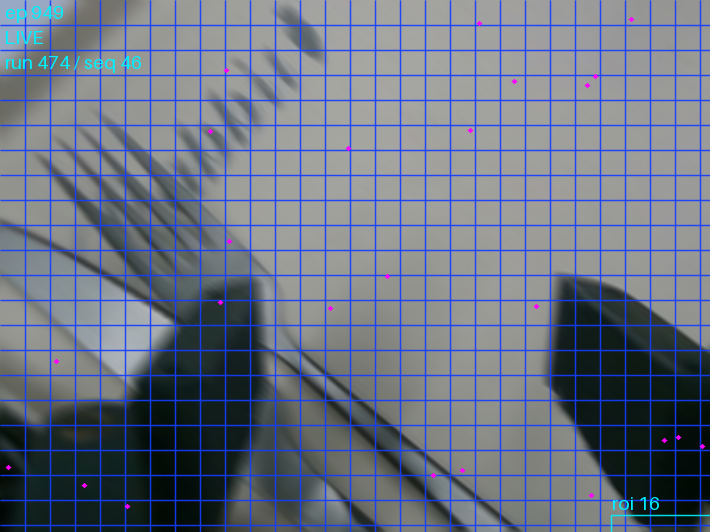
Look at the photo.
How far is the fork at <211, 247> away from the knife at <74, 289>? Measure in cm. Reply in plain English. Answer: Estimated: 3.5 cm.
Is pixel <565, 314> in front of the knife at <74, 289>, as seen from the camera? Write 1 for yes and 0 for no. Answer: 1
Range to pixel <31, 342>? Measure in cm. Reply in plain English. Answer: Roughly 13.2 cm from the viewpoint.
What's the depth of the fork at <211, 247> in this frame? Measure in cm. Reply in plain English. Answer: I'd estimate 14.5 cm.
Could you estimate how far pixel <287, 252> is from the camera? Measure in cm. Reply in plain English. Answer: Approximately 14.7 cm.
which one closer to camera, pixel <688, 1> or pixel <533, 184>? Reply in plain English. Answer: Pixel <533, 184> is nearer.
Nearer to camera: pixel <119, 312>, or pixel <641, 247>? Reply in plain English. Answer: That would be pixel <119, 312>.
